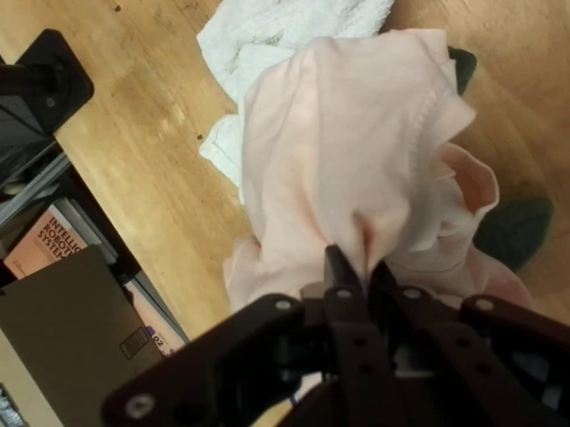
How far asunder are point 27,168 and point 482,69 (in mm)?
1569

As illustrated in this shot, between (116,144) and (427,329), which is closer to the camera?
(427,329)

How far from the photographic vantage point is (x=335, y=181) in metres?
0.152

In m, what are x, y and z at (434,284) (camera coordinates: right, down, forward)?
(0.055, 0.026, 0.162)

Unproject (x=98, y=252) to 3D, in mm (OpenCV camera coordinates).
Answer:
(-400, 83, 922)

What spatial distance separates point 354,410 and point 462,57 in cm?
28.5

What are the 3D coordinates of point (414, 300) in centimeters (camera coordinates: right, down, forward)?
(3.7, 2.5, 12.5)

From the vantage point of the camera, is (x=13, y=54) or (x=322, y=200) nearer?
(x=322, y=200)

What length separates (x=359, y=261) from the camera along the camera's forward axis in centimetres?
14.8

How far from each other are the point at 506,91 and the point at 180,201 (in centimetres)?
30.0

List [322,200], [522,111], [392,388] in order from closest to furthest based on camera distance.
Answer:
[392,388]
[322,200]
[522,111]

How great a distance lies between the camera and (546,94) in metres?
0.311

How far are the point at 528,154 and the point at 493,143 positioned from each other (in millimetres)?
25

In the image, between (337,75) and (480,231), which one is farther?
(480,231)

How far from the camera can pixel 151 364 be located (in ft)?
3.026

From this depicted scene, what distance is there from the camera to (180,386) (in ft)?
0.290

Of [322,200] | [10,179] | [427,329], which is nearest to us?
[427,329]

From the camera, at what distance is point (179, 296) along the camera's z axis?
47.5cm

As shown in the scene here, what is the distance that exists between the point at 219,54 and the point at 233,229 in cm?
16.4

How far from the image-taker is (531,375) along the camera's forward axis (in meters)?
0.109

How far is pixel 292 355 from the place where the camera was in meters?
0.120

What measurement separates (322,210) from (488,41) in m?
0.239

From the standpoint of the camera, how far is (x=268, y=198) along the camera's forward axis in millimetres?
169
